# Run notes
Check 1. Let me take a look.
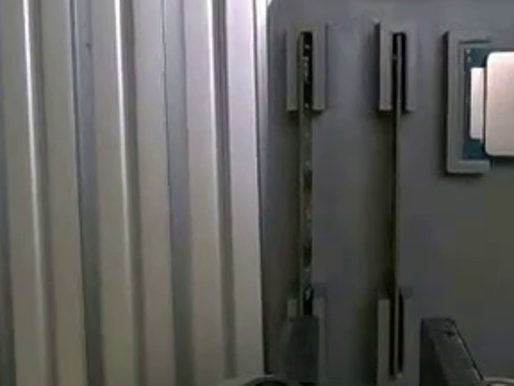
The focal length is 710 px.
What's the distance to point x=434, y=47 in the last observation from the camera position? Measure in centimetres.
28.2 cm

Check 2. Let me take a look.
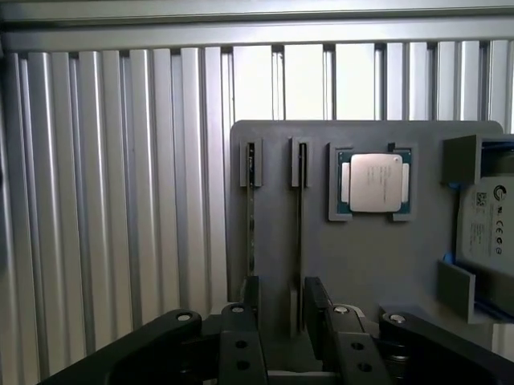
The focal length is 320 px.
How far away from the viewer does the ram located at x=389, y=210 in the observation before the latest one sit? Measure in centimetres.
29.3 cm

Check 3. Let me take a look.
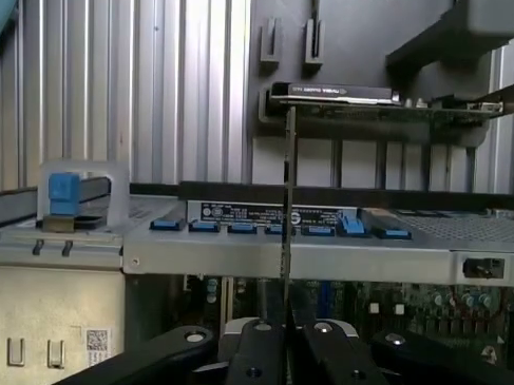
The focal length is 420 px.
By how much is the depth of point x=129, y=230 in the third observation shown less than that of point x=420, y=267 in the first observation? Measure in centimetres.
8.2 cm

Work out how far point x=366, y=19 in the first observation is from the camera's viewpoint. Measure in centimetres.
28.4 cm

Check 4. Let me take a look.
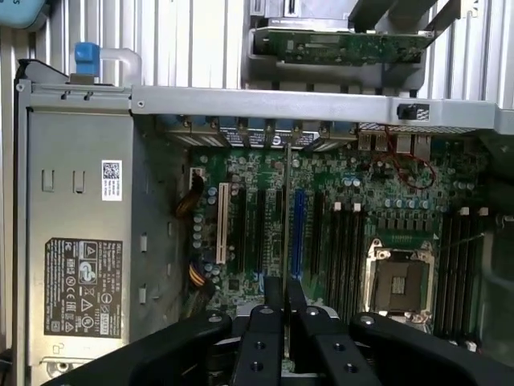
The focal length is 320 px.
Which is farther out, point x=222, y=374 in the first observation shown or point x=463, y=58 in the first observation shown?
Point x=222, y=374 in the first observation shown

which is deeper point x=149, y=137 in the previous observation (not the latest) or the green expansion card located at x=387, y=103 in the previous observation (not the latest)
Point x=149, y=137 in the previous observation (not the latest)

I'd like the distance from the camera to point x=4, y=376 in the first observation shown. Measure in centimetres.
32.9 cm

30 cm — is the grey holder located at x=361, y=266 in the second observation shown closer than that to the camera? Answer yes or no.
Yes

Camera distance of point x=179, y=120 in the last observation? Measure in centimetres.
23.1 cm

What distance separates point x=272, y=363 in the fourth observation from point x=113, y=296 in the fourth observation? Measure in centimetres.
16.3 cm

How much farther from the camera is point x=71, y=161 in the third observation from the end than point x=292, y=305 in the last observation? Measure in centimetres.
13.6 cm

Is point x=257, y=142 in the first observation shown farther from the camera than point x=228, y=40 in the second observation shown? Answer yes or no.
Yes

